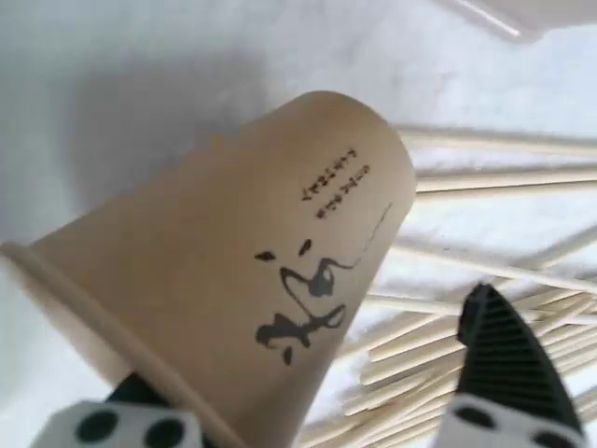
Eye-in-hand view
greater camera distance (the surface at <274, 92>, the surface at <148, 54>) ... the surface at <274, 92>
depth to the surface at <533, 155> ... 223 millimeters
camera depth of the surface at <167, 27> ... 137 millimeters
spatial distance the surface at <564, 42> to the surface at <274, 92> ... 156 millimeters
the surface at <564, 42> distance to camera ... 210 millimeters
